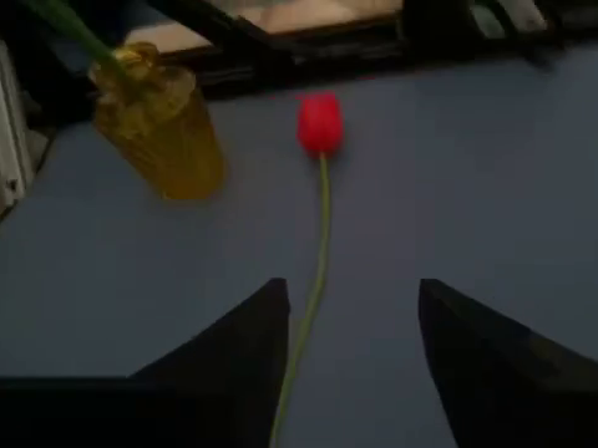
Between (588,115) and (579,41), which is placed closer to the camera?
(588,115)

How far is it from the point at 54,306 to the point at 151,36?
0.300m

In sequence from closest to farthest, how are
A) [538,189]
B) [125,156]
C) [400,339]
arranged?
[400,339] < [538,189] < [125,156]

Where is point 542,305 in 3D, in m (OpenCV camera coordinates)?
(0.123, 0.041, 0.198)

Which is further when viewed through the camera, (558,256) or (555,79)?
(555,79)

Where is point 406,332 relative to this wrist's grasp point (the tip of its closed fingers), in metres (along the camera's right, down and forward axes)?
(0.040, 0.038, 0.098)

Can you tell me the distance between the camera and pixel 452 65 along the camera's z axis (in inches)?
12.92

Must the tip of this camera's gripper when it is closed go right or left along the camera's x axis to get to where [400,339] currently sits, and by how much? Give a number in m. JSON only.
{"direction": "right", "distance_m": 0.036}

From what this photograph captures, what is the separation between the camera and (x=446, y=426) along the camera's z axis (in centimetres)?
17.7

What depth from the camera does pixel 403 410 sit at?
0.185m

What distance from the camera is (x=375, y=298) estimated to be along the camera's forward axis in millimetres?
222

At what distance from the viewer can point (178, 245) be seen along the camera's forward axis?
0.277m

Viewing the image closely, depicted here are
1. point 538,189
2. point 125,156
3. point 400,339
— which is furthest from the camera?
point 125,156

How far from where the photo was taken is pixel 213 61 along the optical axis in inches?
14.89

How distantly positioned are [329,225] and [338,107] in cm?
9.6

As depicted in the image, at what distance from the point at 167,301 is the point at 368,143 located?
0.573 feet

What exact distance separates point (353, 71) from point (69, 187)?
0.260 m

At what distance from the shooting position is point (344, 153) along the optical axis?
0.294 m

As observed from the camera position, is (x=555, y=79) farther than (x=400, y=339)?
Yes

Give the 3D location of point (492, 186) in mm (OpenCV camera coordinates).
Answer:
(122, -24, 248)

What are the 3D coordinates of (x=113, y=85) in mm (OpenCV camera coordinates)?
(-115, -86, 256)

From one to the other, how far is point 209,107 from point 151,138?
0.119m

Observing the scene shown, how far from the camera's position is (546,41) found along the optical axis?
0.317m

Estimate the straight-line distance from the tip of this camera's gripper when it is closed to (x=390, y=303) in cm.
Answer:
11.7

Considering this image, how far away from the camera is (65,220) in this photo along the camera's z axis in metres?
0.318

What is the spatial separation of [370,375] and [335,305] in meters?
0.042

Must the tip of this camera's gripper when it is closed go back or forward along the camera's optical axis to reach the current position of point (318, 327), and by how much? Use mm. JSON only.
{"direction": "forward", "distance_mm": 111}
